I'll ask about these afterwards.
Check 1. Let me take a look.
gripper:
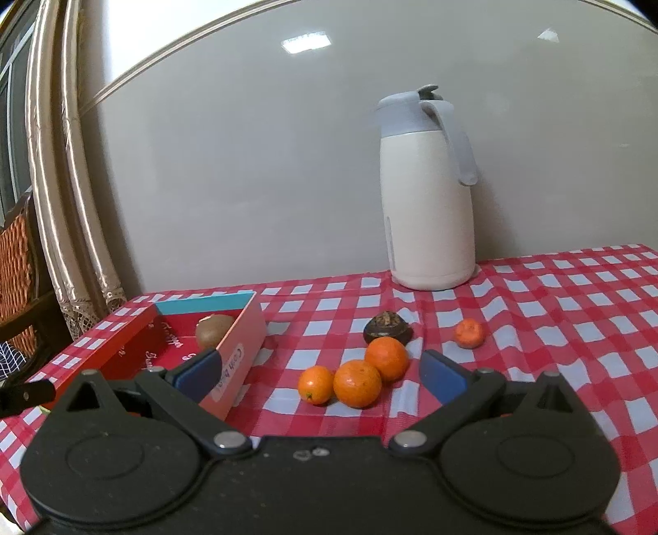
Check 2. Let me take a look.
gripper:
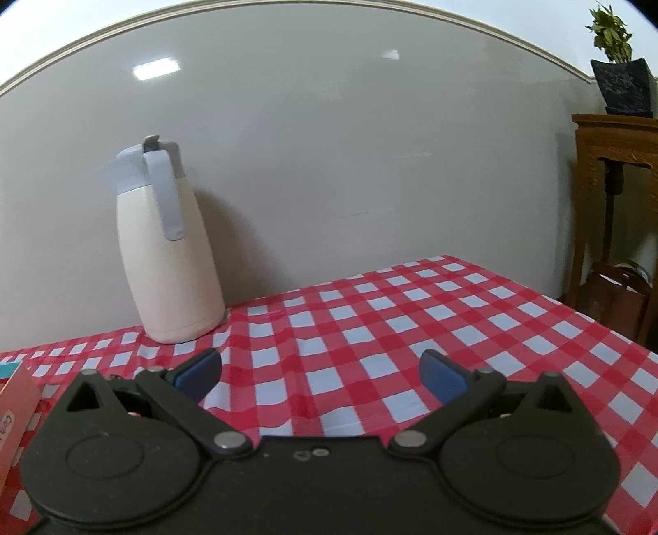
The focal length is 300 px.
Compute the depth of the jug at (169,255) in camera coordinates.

about 0.329m

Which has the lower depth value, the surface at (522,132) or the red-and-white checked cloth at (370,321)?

the red-and-white checked cloth at (370,321)

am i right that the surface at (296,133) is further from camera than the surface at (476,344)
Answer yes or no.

yes

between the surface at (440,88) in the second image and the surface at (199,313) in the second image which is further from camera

the surface at (440,88) in the second image

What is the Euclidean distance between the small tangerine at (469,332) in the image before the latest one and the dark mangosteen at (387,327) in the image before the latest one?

about 0.079m

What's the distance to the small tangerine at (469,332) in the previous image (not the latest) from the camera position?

about 0.256m

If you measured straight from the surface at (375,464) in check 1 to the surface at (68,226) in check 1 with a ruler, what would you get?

about 0.798m

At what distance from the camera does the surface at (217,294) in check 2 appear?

about 0.395m

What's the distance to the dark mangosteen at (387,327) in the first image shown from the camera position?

about 0.285m

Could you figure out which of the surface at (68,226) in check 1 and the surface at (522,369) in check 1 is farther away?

the surface at (68,226) in check 1

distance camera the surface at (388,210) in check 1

about 0.383m

